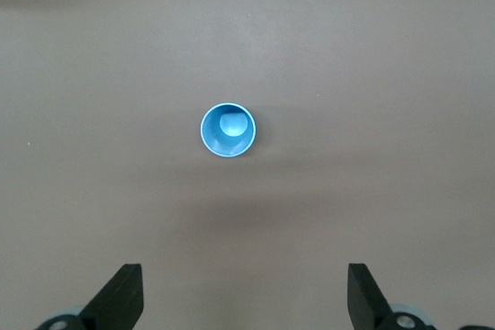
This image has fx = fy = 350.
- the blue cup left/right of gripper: left
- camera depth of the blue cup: 583 millimeters
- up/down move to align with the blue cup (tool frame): 50 millimeters up
